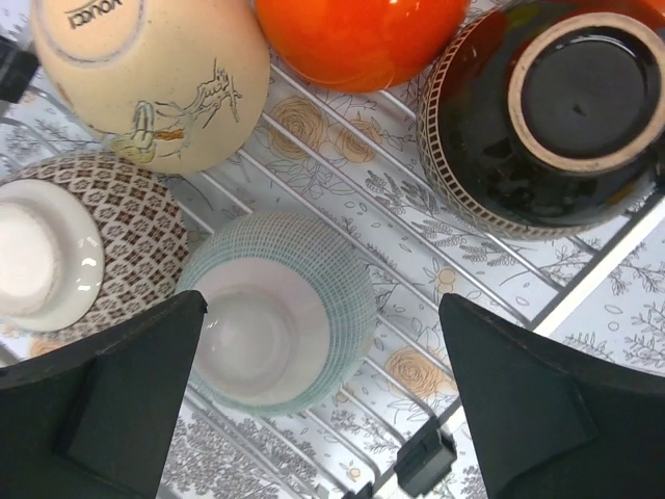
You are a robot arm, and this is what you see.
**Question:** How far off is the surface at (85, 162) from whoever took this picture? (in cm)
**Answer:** 20.7 cm

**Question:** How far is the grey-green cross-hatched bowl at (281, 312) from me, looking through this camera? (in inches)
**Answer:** 6.8 in

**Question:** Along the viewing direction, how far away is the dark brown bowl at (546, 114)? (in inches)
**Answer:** 5.6 in

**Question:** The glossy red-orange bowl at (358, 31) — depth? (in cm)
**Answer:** 15.4 cm

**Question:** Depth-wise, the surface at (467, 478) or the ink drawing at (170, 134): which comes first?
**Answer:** The ink drawing at (170, 134)

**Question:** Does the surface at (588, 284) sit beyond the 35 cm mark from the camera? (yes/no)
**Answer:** No

